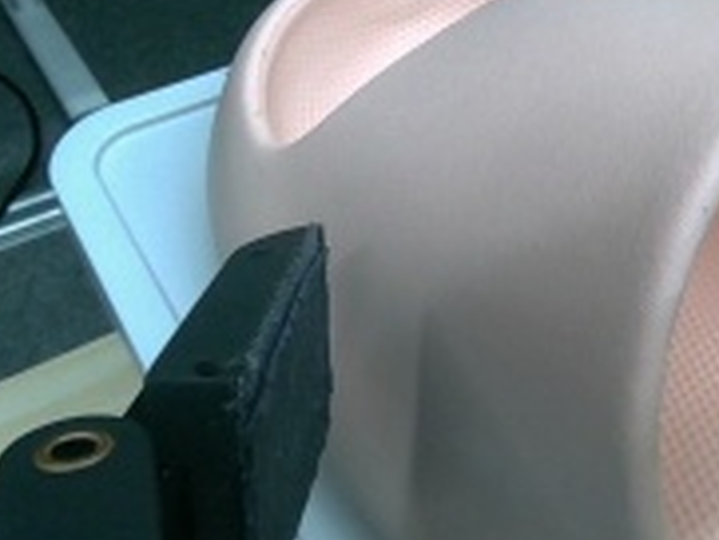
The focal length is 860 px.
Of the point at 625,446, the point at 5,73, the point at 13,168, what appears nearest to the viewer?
the point at 625,446

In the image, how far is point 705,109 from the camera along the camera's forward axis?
89mm

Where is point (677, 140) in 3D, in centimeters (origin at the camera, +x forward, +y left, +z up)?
(8.9, -3.4, 1.4)

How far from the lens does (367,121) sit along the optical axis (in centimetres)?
13.4

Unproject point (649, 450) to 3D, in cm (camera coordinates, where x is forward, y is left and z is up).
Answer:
(8.7, -3.0, -1.9)

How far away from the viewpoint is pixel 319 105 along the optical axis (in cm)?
16.4

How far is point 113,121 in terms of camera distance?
0.210m

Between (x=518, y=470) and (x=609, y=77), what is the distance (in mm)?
49

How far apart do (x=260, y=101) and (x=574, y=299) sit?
3.41 inches

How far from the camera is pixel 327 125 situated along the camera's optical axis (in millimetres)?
143

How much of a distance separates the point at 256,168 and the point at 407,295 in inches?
1.92

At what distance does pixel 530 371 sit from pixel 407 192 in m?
0.034

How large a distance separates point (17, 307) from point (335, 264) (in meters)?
1.229

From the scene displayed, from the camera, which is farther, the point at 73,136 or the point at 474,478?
the point at 73,136

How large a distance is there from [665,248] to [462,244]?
1.22 inches

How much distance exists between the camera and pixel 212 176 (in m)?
0.171

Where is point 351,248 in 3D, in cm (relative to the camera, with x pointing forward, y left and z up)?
(13.0, 0.1, 0.3)

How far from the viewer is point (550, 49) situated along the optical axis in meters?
0.114

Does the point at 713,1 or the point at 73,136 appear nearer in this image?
the point at 713,1

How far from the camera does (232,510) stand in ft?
0.237

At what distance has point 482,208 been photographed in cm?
10.8

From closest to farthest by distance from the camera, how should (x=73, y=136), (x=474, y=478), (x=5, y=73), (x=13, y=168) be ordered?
(x=474, y=478) < (x=73, y=136) < (x=13, y=168) < (x=5, y=73)

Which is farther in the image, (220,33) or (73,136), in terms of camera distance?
(220,33)
